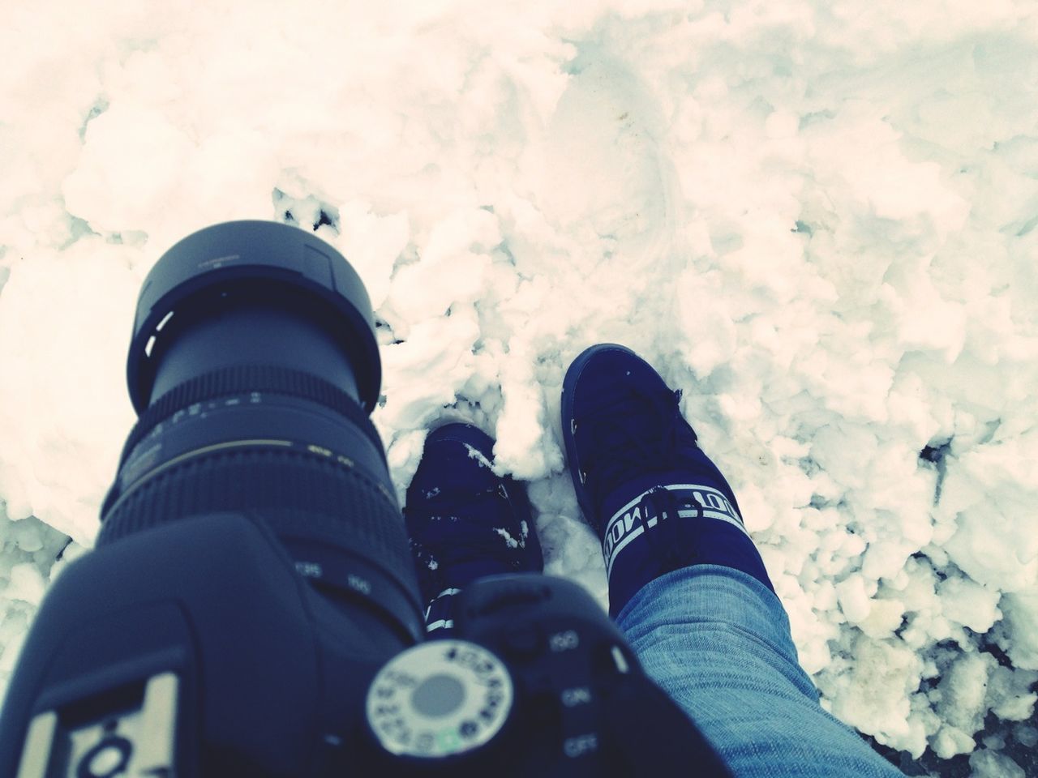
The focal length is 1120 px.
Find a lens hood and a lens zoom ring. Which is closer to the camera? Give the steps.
Lens hood: at (245, 269), depth ≈ 37.0 cm
Lens zoom ring: at (272, 497), depth ≈ 31.2 cm
Compare the depths: 31.2 < 37.0
Closer to the camera: lens zoom ring
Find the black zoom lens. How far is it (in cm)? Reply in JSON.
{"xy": [266, 411], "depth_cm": 34.1}
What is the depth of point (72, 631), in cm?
25.4
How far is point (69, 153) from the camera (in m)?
0.528
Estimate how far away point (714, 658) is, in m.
0.447
